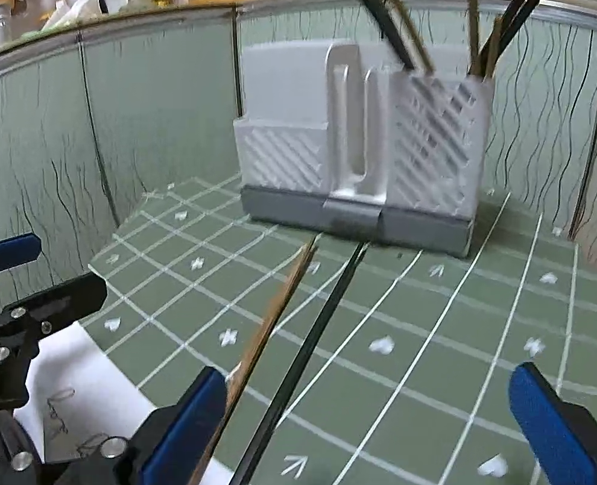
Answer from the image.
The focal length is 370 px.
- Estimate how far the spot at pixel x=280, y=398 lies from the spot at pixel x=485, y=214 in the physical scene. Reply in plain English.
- 30.5 centimetres
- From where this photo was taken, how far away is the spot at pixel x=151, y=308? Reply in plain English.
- The depth is 29.4 centimetres.
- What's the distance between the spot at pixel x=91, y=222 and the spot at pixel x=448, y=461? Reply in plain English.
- 84.9 centimetres or so.
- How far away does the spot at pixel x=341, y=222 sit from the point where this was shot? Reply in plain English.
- The depth is 34.3 centimetres.
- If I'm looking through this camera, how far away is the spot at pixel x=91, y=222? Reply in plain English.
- It's roughly 77.0 centimetres from the lens.
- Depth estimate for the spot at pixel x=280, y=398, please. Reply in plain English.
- Roughly 20.9 centimetres.
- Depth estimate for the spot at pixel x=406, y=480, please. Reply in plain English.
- The camera is 15.5 centimetres from the spot at pixel x=406, y=480.
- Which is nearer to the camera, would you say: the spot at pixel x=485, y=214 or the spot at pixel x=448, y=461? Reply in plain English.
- That would be the spot at pixel x=448, y=461.
